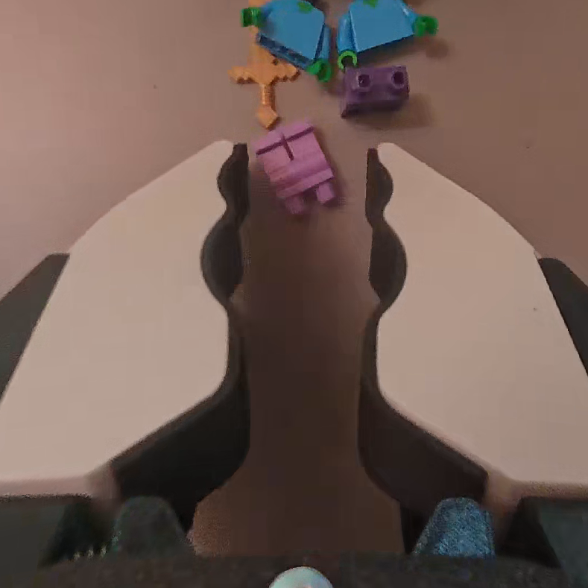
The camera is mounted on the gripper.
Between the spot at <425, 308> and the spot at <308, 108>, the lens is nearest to the spot at <425, 308>.
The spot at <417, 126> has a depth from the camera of 15.0 centimeters.
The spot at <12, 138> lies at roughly 14.9 centimeters from the camera.
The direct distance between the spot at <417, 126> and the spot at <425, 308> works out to 8.1 centimeters.
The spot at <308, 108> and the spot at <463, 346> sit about 9.1 centimeters from each other.
